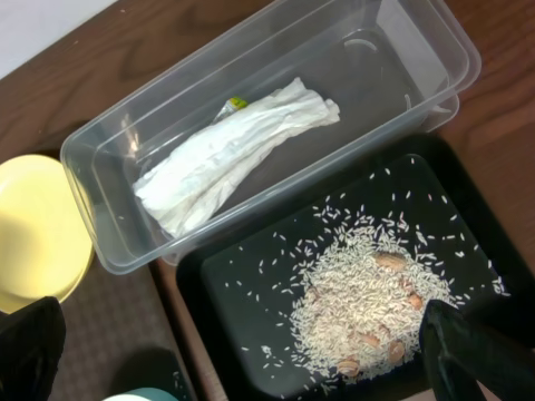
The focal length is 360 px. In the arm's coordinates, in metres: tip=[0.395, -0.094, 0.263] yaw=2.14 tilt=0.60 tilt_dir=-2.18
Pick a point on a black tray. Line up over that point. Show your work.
Black tray: pixel (236, 319)
Going straight down, the gripper lands at: (309, 268)
Gap right in the image ~ -0.073 m
Gap up in the image ~ -0.052 m
Image right, in the arm's axes = (cos(yaw), sin(yaw)) = (cos(2.14), sin(2.14)) = (-0.539, 0.842)
Image up, in the arm's axes = (-sin(yaw), cos(yaw)) = (-0.842, -0.539)
Move = gap right * image right + gap up * image up = -0.073 * (-0.539, 0.842) + (-0.052) * (-0.842, -0.539) = (0.083, -0.033) m
Target = tip + move = (0.395, -0.094) + (0.083, -0.033) = (0.478, -0.127) m
Length of the move = sqrt(0.083**2 + (-0.033)**2) = 0.089 m
Lined up already (within 0.02 m)? 0.089 >= 0.02, so no
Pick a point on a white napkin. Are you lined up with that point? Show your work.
White napkin: pixel (192, 182)
Going straight down, the gripper lands at: (309, 268)
Gap right in the image ~ -0.106 m
Gap up in the image ~ 0.082 m
Image right, in the arm's axes = (cos(yaw), sin(yaw)) = (cos(2.14), sin(2.14)) = (-0.539, 0.842)
Image up, in the arm's axes = (-sin(yaw), cos(yaw)) = (-0.842, -0.539)
Move = gap right * image right + gap up * image up = -0.106 * (-0.539, 0.842) + 0.082 * (-0.842, -0.539) = (-0.012, -0.133) m
Target = tip + move = (0.395, -0.094) + (-0.012, -0.133) = (0.383, -0.227) m
Length of the move = sqrt((-0.012)**2 + (-0.133)**2) = 0.134 m
Lined up (within 0.02 m)? 0.134 >= 0.02, so no
